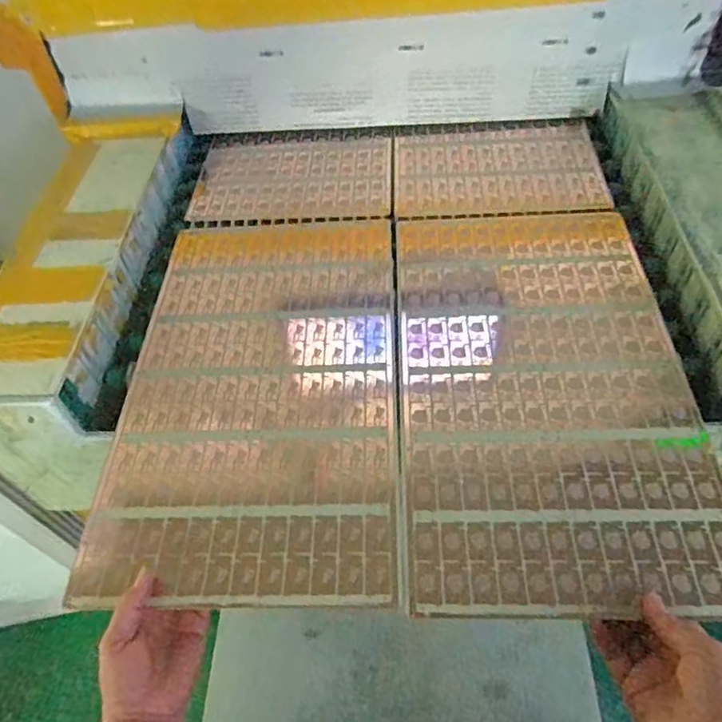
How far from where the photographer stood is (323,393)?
63.7cm

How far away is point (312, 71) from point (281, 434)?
2.021 feet

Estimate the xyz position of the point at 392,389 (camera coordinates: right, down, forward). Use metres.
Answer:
(0.035, 0.032, 0.634)

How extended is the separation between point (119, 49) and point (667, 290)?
2.893ft

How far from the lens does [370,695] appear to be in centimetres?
89.3

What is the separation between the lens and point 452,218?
0.816 metres

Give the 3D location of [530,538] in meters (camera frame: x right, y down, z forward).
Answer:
(0.156, 0.163, 0.521)

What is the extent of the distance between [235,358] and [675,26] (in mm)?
812

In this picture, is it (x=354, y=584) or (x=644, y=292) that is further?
(x=644, y=292)

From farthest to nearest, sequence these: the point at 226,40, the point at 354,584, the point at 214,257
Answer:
the point at 226,40 > the point at 214,257 > the point at 354,584

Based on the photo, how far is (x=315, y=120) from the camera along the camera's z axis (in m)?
0.957

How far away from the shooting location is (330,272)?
75.6 centimetres

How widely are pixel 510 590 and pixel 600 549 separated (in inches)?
3.65

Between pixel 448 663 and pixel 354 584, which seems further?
pixel 448 663

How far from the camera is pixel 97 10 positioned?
2.770 ft

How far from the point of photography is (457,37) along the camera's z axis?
86.6 centimetres

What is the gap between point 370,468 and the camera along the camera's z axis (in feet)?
1.886

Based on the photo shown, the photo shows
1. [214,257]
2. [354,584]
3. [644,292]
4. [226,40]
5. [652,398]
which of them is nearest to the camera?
[354,584]

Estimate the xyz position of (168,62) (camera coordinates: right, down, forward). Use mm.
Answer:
(-306, -474, 902)

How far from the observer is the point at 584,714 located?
32.96 inches

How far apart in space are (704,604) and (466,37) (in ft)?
2.655

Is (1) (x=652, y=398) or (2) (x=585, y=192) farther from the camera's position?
(2) (x=585, y=192)

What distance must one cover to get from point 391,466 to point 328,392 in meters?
0.117
